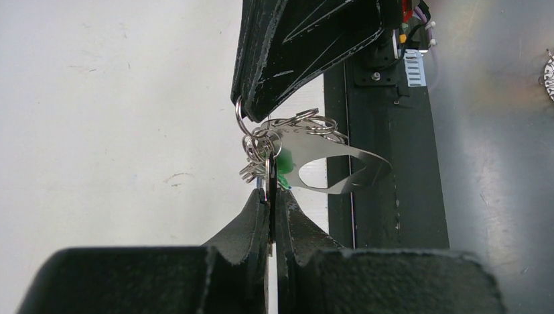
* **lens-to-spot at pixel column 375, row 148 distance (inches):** 17.4
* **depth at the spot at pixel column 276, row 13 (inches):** 4.7
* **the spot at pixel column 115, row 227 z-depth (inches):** 17.0
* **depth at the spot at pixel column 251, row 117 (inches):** 5.6
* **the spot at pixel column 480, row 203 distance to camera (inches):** 16.2
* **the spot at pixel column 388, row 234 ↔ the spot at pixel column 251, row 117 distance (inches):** 13.4
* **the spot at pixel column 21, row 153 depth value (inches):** 18.8
